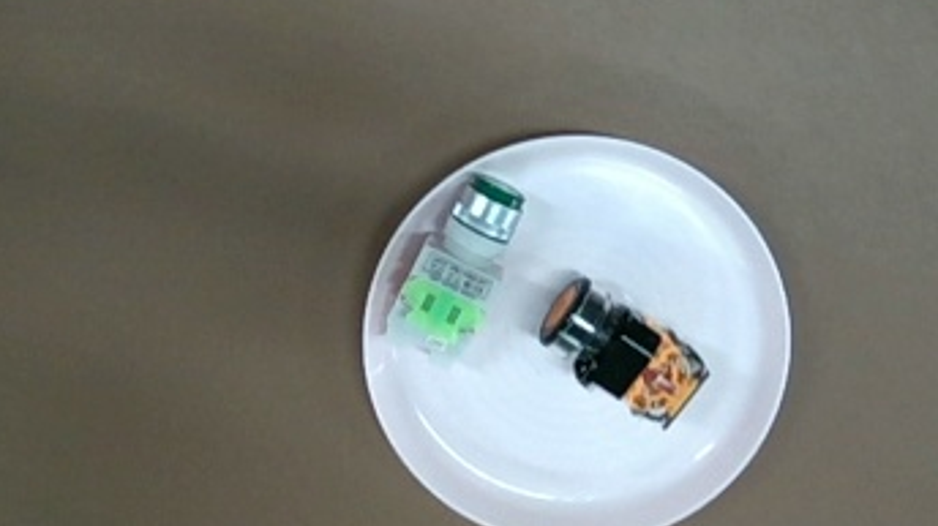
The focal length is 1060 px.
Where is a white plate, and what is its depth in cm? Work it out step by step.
Position in the image: (527, 451)
Endpoints: (364, 340), (789, 340)
Span in pixels = 789 − 364 = 425 px
Physical span ≈ 18.7 cm
Depth = focal length × physical span / span in pixels = 1060 × 18.7 / 425 = 46.6 cm
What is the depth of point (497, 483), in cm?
48.4
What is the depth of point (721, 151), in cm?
45.8
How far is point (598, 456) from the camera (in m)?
0.482
